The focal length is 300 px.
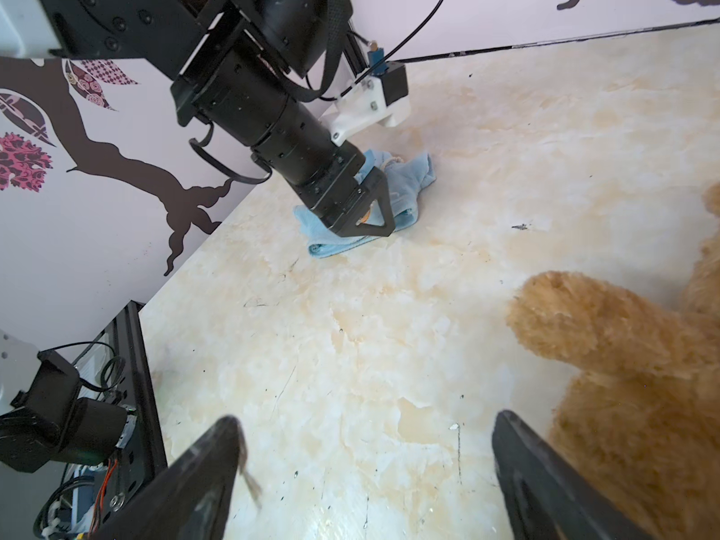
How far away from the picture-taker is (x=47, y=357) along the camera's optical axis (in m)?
0.332

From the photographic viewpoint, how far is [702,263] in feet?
0.523

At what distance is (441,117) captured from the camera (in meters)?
0.449

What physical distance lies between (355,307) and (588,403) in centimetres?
22.5

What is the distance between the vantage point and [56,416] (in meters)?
0.318

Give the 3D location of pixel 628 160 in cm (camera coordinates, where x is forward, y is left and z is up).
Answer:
(27.0, -24.7, 9.5)

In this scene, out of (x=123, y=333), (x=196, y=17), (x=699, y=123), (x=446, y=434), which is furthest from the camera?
(x=123, y=333)

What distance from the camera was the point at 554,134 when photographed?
327 millimetres

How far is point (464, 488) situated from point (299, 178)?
254 mm

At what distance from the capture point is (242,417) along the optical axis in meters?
0.336

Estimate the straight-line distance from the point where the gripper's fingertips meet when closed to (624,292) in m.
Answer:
0.122

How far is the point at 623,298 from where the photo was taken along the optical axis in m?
0.125

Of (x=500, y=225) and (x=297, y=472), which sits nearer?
(x=297, y=472)

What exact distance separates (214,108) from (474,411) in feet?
0.904

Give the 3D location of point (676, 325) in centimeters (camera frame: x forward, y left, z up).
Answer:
(12.4, -13.1, -2.1)

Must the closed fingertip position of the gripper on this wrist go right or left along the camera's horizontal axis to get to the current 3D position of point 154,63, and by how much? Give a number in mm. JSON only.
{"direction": "left", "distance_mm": 121}

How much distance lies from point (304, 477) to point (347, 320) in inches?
5.40

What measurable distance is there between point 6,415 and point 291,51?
15.73 inches

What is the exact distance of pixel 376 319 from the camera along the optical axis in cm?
31.5

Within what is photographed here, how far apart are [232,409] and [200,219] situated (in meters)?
0.460

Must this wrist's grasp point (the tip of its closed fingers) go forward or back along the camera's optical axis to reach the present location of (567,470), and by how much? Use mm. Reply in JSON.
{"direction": "back", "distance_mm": 28}

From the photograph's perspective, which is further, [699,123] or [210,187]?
[210,187]

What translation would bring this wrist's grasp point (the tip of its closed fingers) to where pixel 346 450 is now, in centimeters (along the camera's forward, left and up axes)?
(16.6, 1.2, -9.6)

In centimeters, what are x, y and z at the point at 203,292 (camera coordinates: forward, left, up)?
(51.8, 26.4, -3.4)

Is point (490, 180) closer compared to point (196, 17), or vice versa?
point (196, 17)

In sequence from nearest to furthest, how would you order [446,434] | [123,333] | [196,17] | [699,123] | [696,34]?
1. [196,17]
2. [446,434]
3. [699,123]
4. [696,34]
5. [123,333]

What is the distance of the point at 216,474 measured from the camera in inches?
3.35
